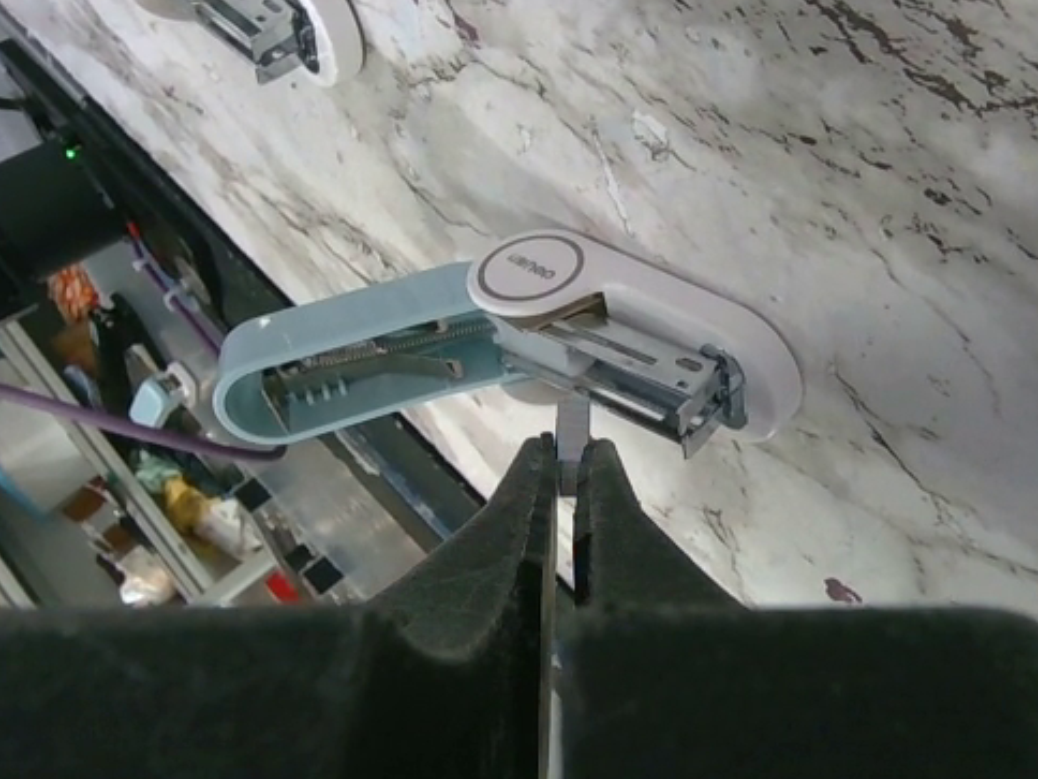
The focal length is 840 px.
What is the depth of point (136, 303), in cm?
74.9
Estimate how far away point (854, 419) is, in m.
0.143
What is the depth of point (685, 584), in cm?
8.3
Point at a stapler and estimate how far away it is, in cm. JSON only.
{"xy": [556, 307], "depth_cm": 15.5}
